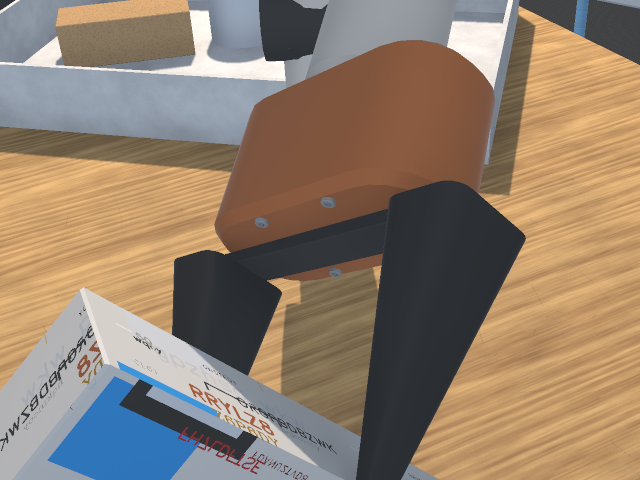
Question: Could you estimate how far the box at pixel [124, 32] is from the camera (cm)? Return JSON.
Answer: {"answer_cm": 109.0}

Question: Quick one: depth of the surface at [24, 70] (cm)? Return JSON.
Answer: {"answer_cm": 94.1}

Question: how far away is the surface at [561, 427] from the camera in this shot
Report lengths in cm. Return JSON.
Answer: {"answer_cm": 58.6}

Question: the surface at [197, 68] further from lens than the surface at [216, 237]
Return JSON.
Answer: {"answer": true}

